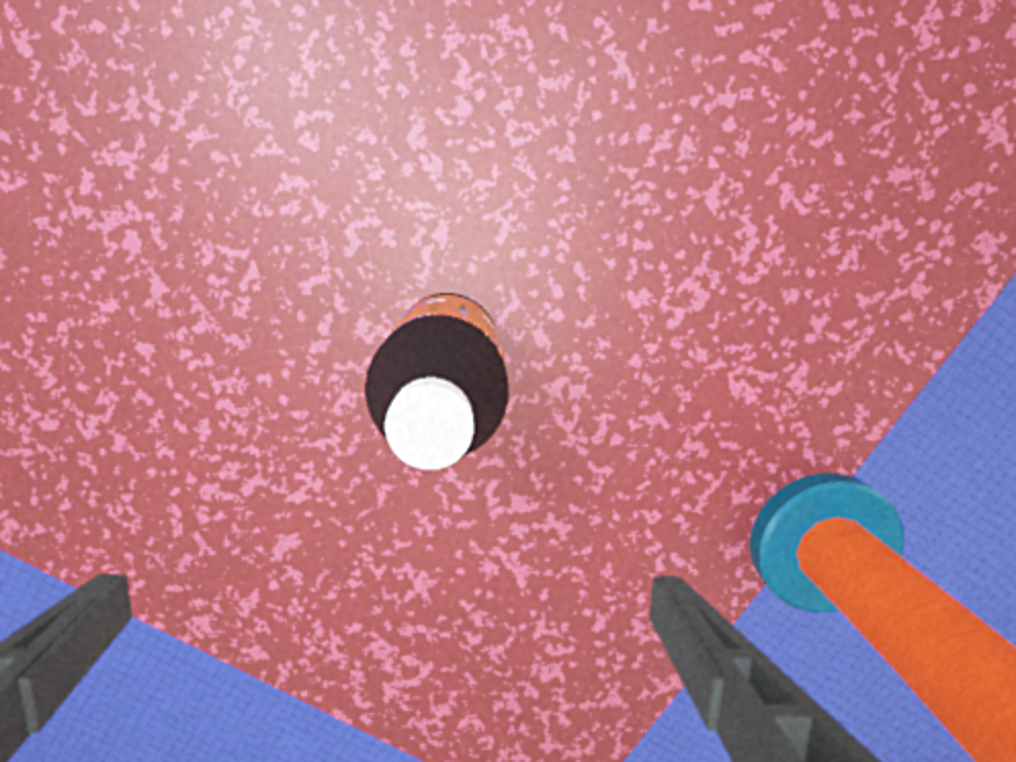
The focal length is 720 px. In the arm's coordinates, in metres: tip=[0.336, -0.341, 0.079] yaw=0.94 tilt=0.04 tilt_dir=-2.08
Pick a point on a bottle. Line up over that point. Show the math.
Bottle: at (439, 406)
Going straight down, the gripper lands at: (425, 447)
Error right in the picture ≈ 0.004 m
Error up in the picture ≈ 0.014 m
Picture right, in the arm's axes = (cos(yaw), sin(yaw)) = (cos(0.94), sin(0.94)) = (0.590, 0.808)
Picture up, in the arm's axes = (-sin(yaw), cos(yaw)) = (-0.808, 0.590)
Move = error right * picture right + error up * picture up = 0.004 * (0.590, 0.808) + 0.014 * (-0.808, 0.590) = (-0.009, 0.011) m
Target = tip + move = (0.336, -0.341) + (-0.009, 0.011) = (0.327, -0.330) m
Length of the move = sqrt((-0.009)^2 + 0.011^2) = 0.014 m
Lined up to begin with (within 0.02 m)? 0.014 < 0.02, so yes
